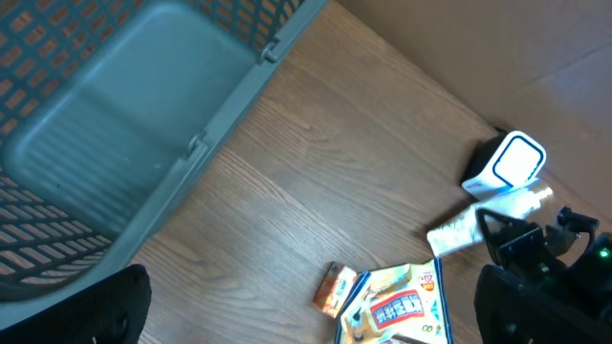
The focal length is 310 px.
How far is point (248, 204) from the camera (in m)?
0.506
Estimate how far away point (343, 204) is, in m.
0.544
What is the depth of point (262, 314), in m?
0.478
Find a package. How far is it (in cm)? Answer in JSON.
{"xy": [394, 310], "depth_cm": 48.2}
